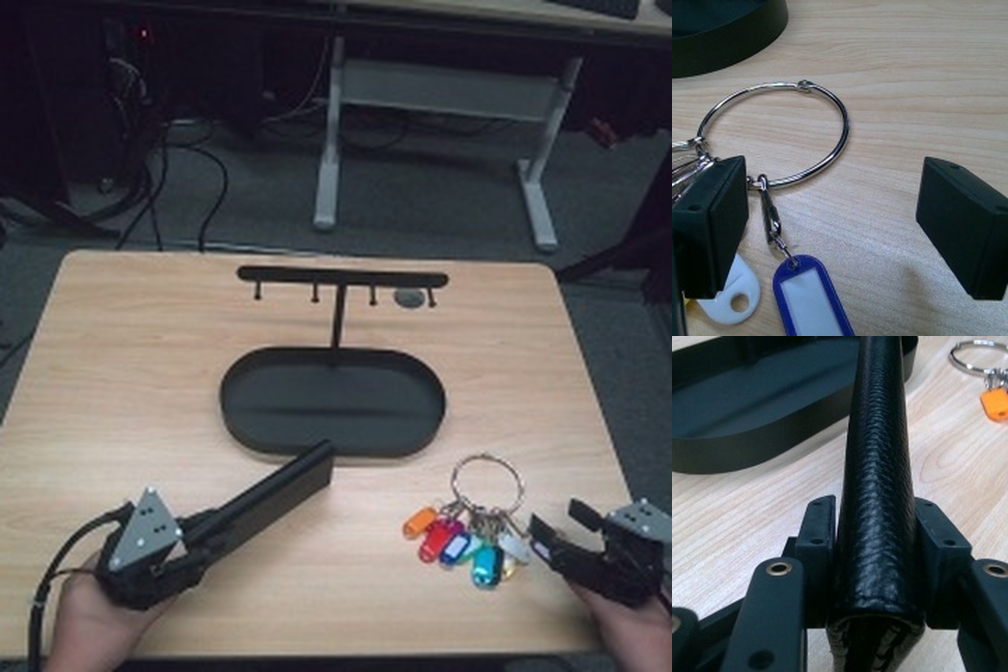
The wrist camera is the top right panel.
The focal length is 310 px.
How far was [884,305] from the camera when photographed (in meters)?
0.11

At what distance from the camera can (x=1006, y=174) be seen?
5.73 inches

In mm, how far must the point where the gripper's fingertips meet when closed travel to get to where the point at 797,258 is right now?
33

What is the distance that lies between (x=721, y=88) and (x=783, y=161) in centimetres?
8.9

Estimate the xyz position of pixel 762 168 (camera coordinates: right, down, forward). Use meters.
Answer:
(-0.041, 0.000, 0.156)

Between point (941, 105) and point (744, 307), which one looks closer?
point (744, 307)

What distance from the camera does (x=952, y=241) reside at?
8.5cm

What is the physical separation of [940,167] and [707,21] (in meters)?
0.28

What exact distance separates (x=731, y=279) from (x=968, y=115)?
144mm

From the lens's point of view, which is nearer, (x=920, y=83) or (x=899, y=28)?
(x=920, y=83)

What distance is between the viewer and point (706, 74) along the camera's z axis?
22.0 centimetres

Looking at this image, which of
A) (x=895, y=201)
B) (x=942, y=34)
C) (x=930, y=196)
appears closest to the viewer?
(x=930, y=196)

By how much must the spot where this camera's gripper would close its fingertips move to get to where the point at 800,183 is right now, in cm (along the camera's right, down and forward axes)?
(-1.7, 0.1, 3.5)

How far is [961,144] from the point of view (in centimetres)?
15.9

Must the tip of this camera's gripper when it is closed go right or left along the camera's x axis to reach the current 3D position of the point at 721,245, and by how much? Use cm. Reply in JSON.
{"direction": "left", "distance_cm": 2.6}

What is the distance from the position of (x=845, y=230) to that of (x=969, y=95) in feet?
0.36

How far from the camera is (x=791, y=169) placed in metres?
0.15

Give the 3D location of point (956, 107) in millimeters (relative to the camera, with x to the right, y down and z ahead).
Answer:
(65, -34, 177)

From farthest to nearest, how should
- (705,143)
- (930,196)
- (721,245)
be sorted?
(705,143) → (930,196) → (721,245)

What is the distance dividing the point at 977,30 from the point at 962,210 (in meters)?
0.20

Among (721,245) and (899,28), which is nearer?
(721,245)

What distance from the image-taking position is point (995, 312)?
0.11m

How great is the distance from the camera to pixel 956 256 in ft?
0.27

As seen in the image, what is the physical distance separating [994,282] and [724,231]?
66 millimetres

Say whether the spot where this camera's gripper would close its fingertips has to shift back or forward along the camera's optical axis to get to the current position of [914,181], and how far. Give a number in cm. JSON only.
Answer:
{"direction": "forward", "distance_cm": 3.3}

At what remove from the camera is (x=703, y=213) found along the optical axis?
0.06 m

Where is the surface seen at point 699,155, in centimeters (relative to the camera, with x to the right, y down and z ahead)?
(-7.7, -0.7, 15.9)
